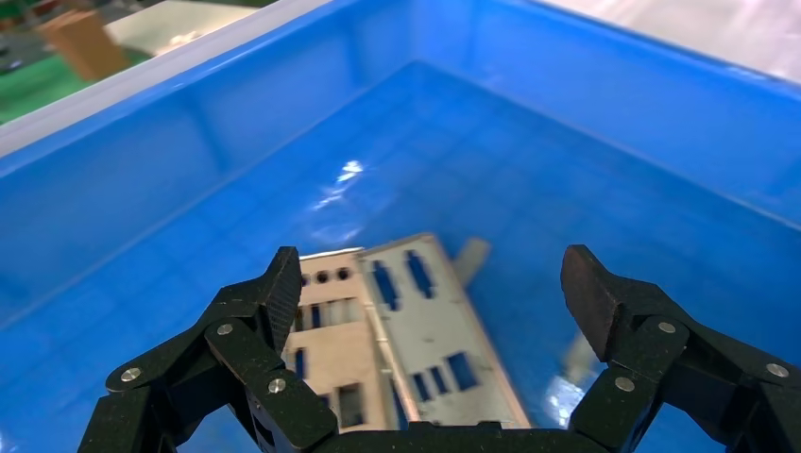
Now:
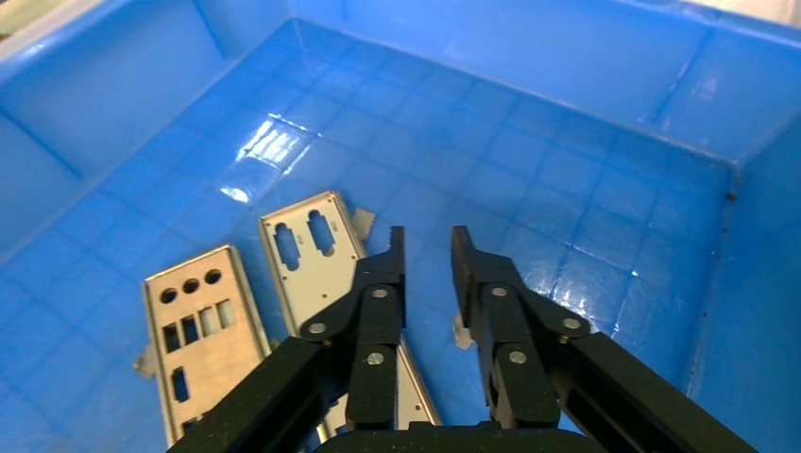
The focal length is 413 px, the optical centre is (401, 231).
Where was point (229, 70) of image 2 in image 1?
[355, 97]
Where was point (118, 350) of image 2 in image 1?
hidden
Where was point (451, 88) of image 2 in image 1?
[560, 138]
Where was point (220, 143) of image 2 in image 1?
[345, 158]
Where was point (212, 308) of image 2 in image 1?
[339, 301]
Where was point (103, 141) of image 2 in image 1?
[249, 141]
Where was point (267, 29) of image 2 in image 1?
[391, 67]
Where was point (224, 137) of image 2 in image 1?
[349, 153]
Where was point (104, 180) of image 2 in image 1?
[241, 175]
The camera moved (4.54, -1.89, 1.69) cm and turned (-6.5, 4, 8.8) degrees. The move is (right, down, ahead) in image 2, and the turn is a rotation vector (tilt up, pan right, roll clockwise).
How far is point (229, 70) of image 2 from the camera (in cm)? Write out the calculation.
In image 1: (355, 97)
Lens distortion: small
With the camera's turn undone = (355, 97) rotated by (6.5, -4, -8.8) degrees = (298, 53)
Disparity in x = 298 − 229 = 69 px
Pixels from centre = 298 − 401 = -103 px
Depth = (focal length × move right − pixels from centre × move ahead) / disparity = (413 × 4.54 − (-103) × 1.69) / 69 = (1875.02 − (-174.07)) / 69 = 2049.09 / 69 = 29.7 cm
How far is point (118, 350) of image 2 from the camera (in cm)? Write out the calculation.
In image 1: hidden, so can't triangulate
Estimated depth ≈ 19.1 cm
